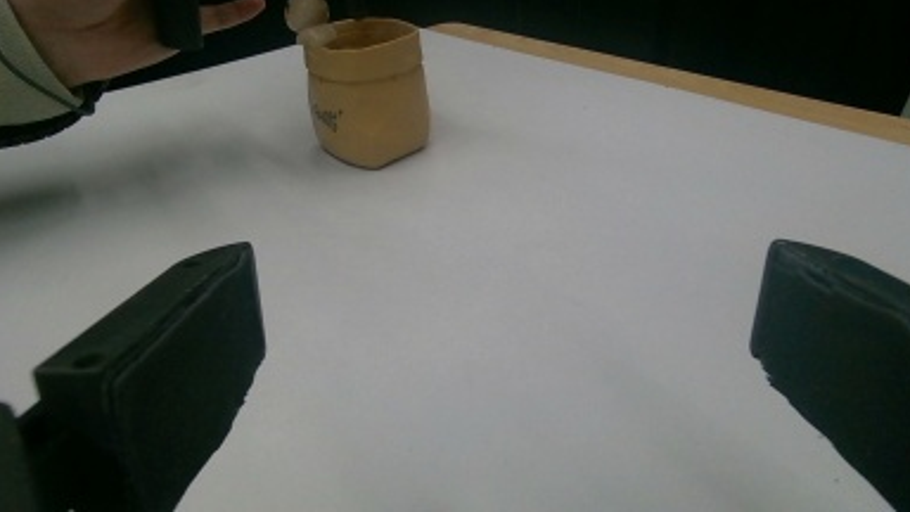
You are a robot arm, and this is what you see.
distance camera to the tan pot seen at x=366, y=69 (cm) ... 30
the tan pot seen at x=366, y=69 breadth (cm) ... 7
